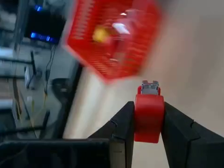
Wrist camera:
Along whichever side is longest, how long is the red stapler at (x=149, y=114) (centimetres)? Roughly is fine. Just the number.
4
